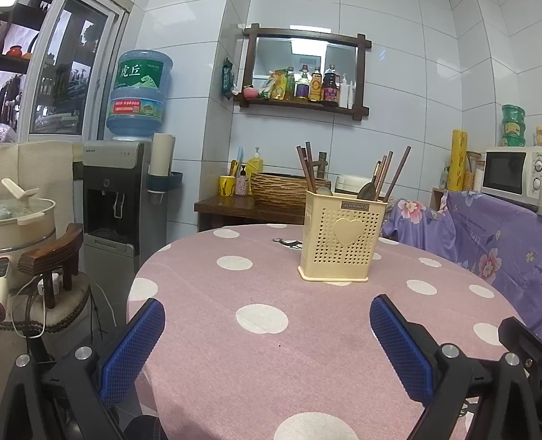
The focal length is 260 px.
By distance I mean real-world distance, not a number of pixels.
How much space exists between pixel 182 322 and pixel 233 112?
1.365m

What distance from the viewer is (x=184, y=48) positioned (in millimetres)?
988

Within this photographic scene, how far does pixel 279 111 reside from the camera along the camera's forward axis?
54.93 inches

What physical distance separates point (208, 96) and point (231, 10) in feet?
1.862

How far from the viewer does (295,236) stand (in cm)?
71.2

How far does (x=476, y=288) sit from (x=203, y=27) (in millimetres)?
1456

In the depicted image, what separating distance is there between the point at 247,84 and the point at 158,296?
137.2 centimetres

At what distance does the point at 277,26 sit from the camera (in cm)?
127.4

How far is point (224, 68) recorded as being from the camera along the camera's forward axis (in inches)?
43.52

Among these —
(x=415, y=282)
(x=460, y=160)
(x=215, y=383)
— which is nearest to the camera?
(x=215, y=383)

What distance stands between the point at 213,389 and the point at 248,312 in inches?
5.60

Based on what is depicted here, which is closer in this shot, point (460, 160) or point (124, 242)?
point (124, 242)

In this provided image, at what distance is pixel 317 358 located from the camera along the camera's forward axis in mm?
248

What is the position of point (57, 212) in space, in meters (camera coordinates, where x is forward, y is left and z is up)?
(0.766, 0.860, 0.036)

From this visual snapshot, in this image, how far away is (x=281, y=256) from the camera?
1.817 ft

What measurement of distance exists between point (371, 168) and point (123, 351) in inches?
59.86

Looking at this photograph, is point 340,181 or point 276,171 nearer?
point 340,181

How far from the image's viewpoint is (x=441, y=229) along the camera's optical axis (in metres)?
0.971

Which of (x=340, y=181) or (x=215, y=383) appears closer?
(x=215, y=383)

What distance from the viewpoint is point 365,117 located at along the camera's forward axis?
134.3 cm

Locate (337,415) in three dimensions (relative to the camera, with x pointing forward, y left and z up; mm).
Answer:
(169, -59, -169)

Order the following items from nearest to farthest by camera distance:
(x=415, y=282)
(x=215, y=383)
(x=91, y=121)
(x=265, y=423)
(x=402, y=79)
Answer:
(x=265, y=423) < (x=215, y=383) < (x=415, y=282) < (x=91, y=121) < (x=402, y=79)

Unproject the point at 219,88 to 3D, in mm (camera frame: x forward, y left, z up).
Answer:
(1132, 251, 654)
